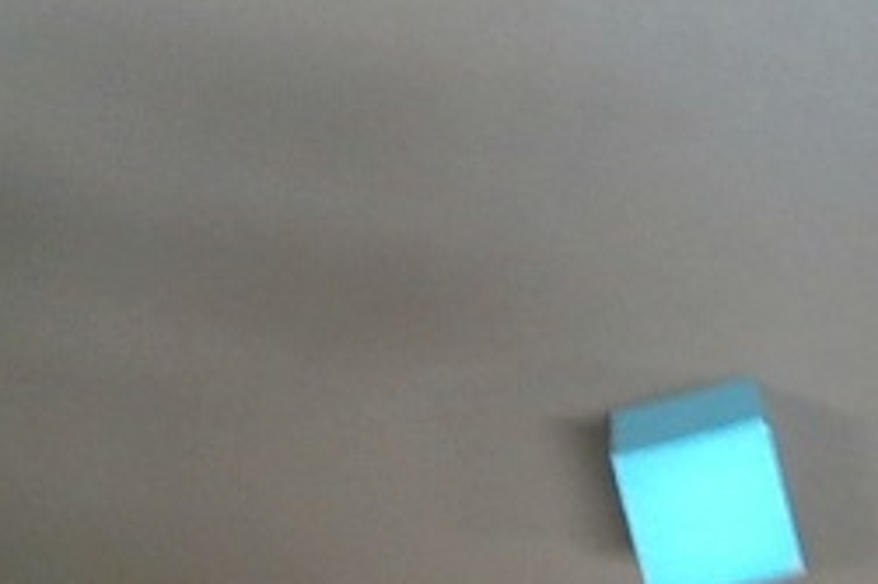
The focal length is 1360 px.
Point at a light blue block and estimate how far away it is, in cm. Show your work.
Position in the image: (690, 459)
Endpoints: (628, 513), (781, 475)
Size in pixels = √((781 - 628)² + (513 - 475)²) = 158 px
Physical size ≈ 5.9 cm
Distance = focal length × physical size / size in pixels = 1360 × 5.9 / 158 = 50.8 cm
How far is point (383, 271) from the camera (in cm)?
55.1
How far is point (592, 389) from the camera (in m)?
0.558
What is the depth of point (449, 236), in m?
0.550
